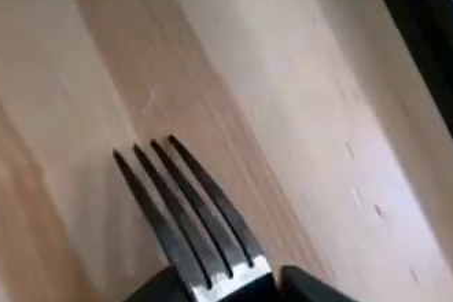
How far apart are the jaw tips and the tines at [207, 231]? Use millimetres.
20 millimetres

